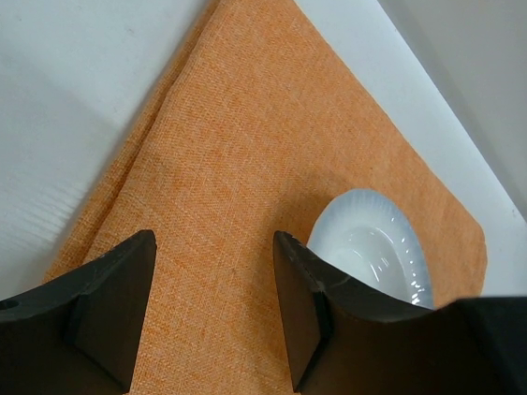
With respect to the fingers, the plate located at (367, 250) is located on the right.
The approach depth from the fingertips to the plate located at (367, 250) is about 3.1 in.
